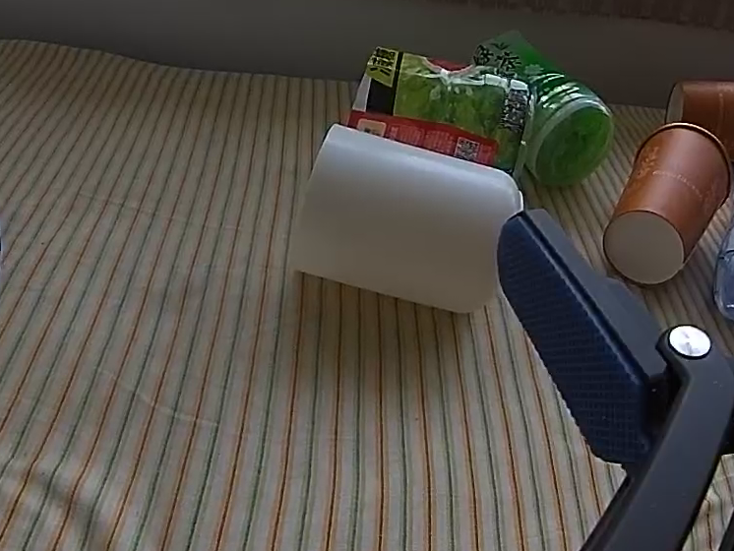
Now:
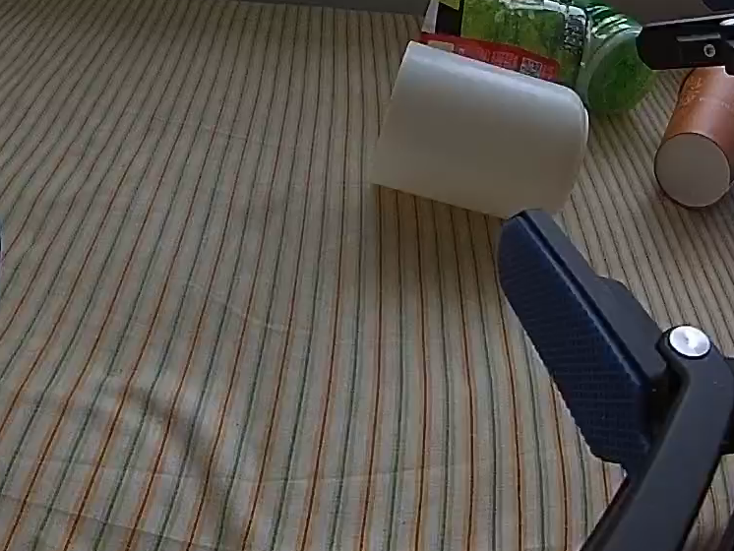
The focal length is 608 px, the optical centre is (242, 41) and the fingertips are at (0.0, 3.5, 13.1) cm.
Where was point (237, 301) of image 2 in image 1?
[146, 388]
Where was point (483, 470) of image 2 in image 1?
out of view
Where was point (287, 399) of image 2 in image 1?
[189, 491]
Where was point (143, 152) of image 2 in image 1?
[64, 229]
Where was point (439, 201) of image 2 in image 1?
[365, 289]
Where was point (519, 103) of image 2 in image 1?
[447, 189]
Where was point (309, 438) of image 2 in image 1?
[208, 531]
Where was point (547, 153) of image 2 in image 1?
[475, 240]
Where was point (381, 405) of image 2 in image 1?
[285, 501]
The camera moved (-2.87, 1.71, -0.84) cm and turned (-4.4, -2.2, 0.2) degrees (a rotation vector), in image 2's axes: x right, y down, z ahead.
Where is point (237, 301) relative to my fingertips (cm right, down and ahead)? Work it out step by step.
In image 1: (146, 388)
Lens distortion: too large to triangulate
Estimated depth ≈ 23.8 cm
Right of the camera ≈ -0.2 cm
Down from the camera ≈ 10.9 cm
Offset = (right, down, depth) - fingertips = (-0.2, 10.9, 23.8) - (0.0, 3.5, 13.1) = (-0.2, 7.4, 10.7) cm
Would closing now pinch that exact spot? no
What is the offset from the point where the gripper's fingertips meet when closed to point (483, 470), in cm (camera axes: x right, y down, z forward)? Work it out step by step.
In image 1: out of view, so can't triangulate
Estimated depth ≈ 16.4 cm
Right of the camera ≈ 8.6 cm
Down from the camera ≈ 15.4 cm
Offset = (right, down, depth) - fingertips = (8.6, 15.4, 16.4) - (0.0, 3.5, 13.1) = (8.6, 11.9, 3.3) cm
Would closing now pinch that exact spot? no
